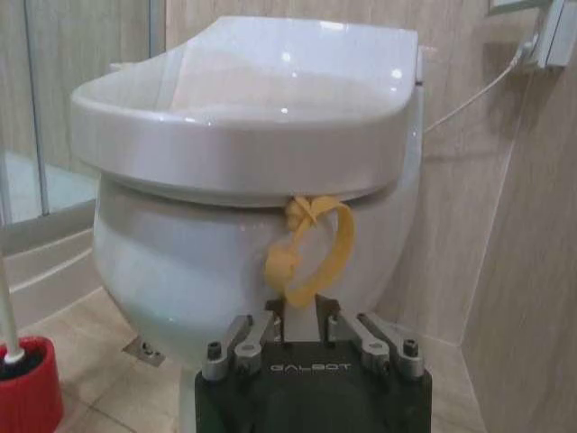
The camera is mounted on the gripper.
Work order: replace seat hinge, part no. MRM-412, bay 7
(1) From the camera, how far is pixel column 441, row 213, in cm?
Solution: 77.7 centimetres
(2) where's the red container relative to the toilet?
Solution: On the floor, left of the toilet
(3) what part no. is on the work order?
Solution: MRM-412
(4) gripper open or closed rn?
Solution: Open
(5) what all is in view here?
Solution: A white toilet with a yellow strap on it, a red brush holder, a floor drain, a glass panel and a black gripper.
